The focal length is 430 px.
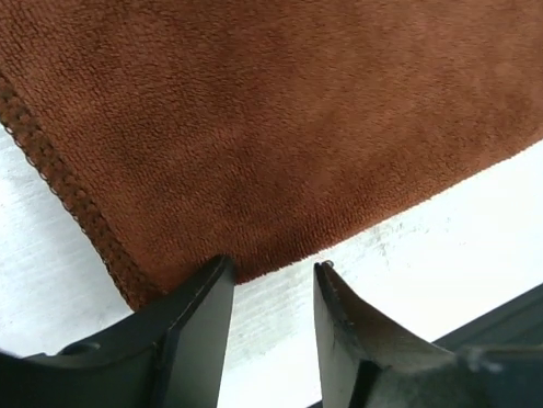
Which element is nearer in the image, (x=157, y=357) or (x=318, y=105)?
(x=157, y=357)

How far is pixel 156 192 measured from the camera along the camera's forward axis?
0.406 feet

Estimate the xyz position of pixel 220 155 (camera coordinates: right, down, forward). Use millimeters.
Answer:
(-15, -14, 126)

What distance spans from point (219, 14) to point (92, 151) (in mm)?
48

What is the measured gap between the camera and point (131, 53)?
0.11 meters

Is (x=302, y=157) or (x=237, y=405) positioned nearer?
(x=302, y=157)

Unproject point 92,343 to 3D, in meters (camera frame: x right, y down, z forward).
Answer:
(-0.032, 0.025, 0.077)

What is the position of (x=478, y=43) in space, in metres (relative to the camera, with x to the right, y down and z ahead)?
(0.068, -0.053, 0.140)

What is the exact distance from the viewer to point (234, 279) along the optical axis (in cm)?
14.6

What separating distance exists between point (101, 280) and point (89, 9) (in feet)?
0.28

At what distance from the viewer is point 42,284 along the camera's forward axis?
5.55 inches

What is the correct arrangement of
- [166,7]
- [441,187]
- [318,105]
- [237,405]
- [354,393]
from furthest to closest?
[237,405] → [441,187] → [318,105] → [166,7] → [354,393]

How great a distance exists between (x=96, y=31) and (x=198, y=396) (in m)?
0.09

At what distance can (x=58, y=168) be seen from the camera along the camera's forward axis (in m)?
0.11

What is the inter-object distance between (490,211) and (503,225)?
0.01 m

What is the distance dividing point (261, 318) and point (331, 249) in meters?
0.04

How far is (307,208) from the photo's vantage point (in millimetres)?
143

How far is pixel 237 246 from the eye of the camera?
14.0cm

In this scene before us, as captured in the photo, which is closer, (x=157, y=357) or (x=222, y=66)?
(x=157, y=357)

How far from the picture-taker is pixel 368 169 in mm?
144

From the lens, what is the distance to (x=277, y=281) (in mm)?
175

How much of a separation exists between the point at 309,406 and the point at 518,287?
5.32 inches

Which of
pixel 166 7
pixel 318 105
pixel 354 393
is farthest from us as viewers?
pixel 318 105
